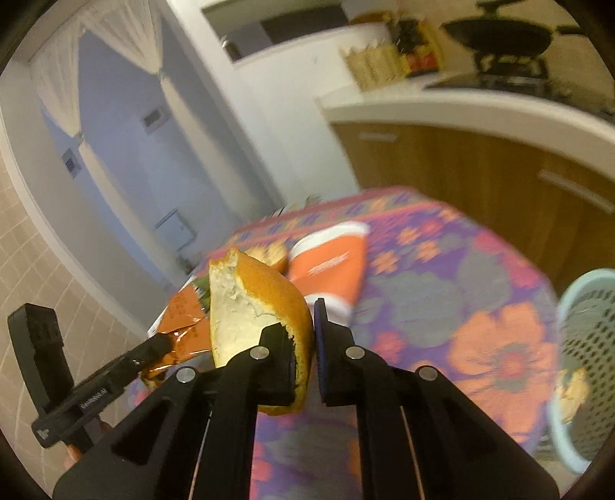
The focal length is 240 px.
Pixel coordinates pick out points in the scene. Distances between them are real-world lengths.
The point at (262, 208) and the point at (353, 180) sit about 46.8 cm from each other.
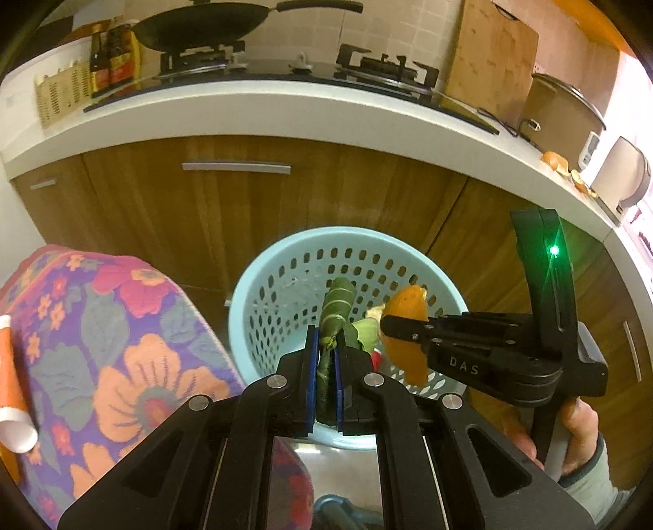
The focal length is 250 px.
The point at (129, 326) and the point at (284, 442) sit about 14.9 cm from each other.
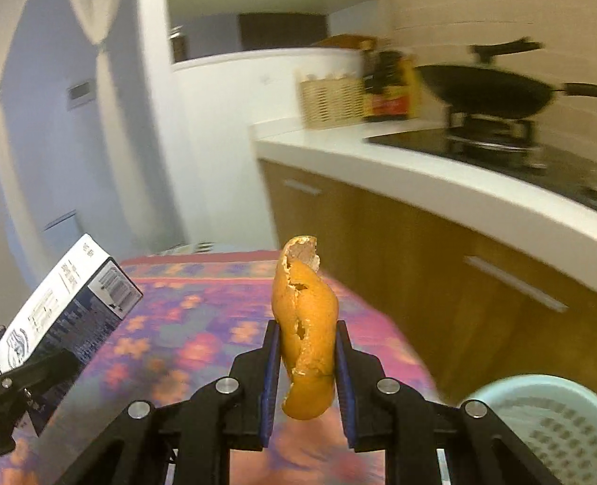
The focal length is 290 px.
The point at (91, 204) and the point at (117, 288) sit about 215.0 cm from each other.
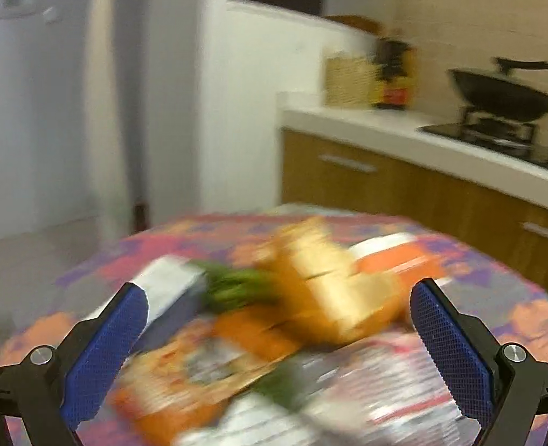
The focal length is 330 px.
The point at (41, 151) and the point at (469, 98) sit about 207.2 cm from each other.
